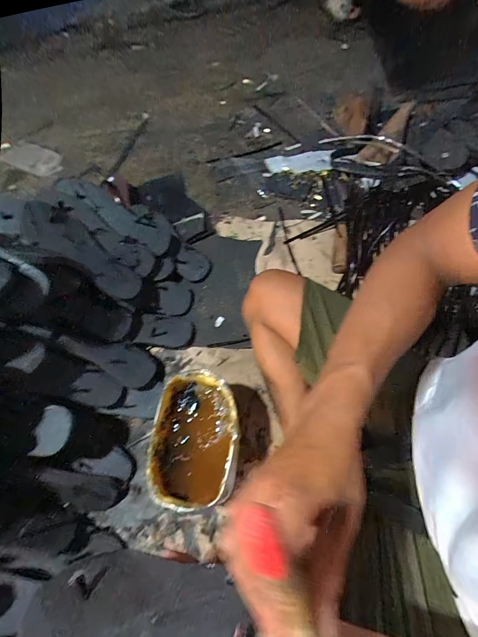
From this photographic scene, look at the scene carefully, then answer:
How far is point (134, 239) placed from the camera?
0.654m

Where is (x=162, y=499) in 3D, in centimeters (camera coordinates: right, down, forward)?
(-10.8, 25.6, 42.4)

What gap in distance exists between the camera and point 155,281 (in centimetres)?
66.1

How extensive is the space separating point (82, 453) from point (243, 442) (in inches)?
11.24

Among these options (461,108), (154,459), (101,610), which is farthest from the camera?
(461,108)

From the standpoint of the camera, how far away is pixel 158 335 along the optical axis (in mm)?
626

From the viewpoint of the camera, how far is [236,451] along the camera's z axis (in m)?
0.455

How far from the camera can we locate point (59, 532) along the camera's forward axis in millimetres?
467

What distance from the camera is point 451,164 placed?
79.6 centimetres

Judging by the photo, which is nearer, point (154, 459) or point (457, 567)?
point (457, 567)

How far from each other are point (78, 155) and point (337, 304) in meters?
0.913

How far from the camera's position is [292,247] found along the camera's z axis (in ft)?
2.397

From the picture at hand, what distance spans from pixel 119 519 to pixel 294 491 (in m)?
0.457

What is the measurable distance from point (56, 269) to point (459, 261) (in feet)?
1.996

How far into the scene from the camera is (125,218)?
66.0 cm

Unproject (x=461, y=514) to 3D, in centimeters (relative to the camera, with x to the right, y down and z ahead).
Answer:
(19.0, 16.7, 25.6)

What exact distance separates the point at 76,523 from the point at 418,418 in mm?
538

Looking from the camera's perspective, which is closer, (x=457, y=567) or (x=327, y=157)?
(x=457, y=567)

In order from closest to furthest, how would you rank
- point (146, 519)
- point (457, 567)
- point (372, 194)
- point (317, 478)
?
point (317, 478)
point (457, 567)
point (146, 519)
point (372, 194)

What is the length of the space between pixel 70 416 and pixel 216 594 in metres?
0.352

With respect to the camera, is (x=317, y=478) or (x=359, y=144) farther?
(x=359, y=144)

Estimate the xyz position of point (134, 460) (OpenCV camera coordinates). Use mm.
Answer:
(-195, 264, 559)

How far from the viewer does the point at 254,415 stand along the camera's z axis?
57.9cm
